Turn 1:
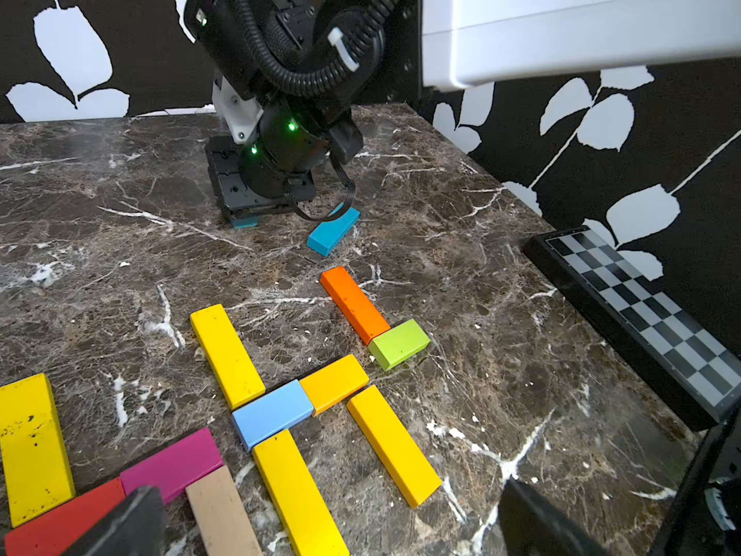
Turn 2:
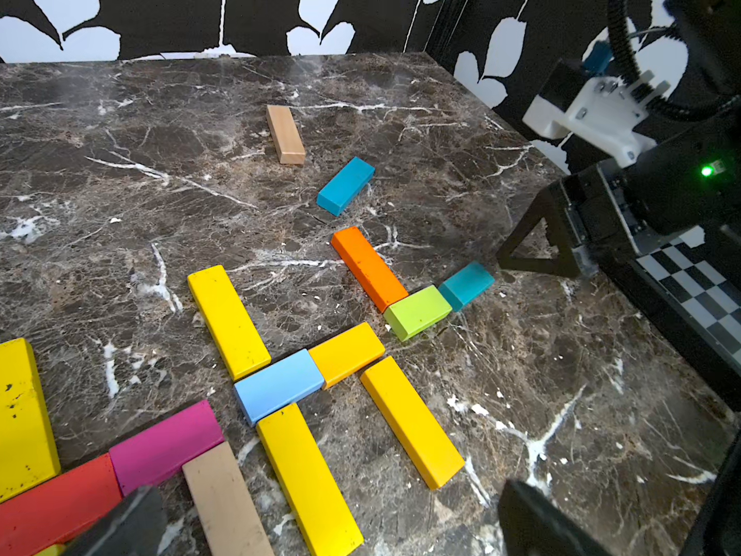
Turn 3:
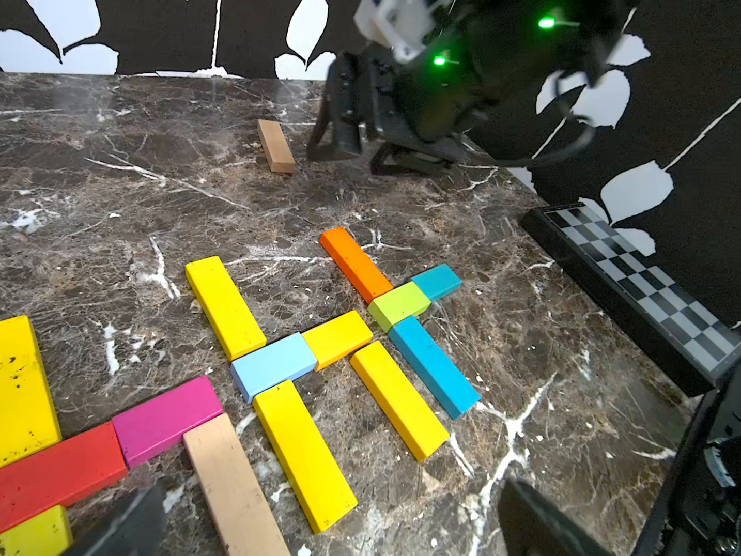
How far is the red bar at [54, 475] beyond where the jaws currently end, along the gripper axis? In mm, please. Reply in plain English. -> Estimated 65 millimeters.
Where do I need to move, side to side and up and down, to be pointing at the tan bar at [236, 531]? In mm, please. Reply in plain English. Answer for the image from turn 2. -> Adjust 51 millimeters to the left and 112 millimeters down.
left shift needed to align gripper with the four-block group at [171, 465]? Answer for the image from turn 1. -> yes
